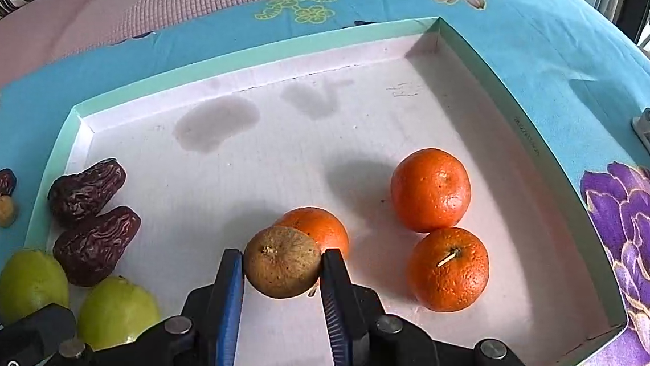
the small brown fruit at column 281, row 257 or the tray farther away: the tray
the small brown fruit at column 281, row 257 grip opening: 25 mm
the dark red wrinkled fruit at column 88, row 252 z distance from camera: 159 mm
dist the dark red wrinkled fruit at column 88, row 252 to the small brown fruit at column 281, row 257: 113 mm
